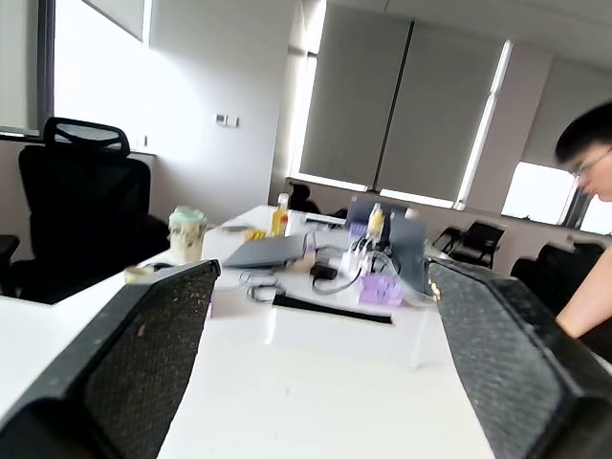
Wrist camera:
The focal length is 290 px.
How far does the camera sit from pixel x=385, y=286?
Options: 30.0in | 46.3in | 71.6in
30.0in
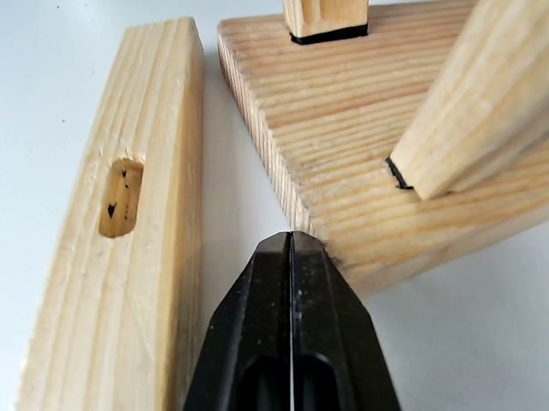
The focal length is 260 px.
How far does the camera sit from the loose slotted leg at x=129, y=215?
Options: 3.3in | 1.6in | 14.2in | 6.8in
3.3in
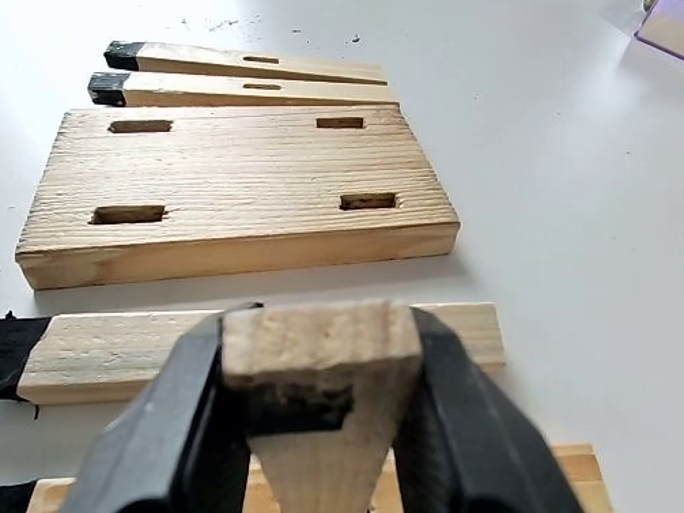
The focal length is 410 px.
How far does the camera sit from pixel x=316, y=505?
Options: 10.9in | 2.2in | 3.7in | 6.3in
3.7in
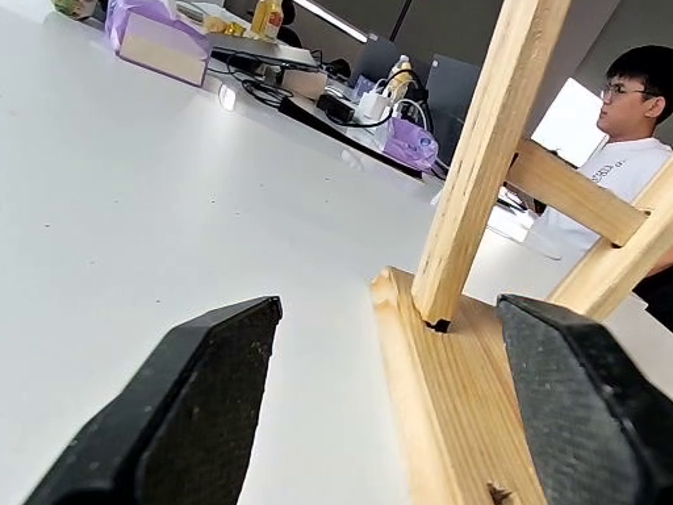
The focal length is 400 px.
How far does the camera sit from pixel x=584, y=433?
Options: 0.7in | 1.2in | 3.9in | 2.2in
2.2in
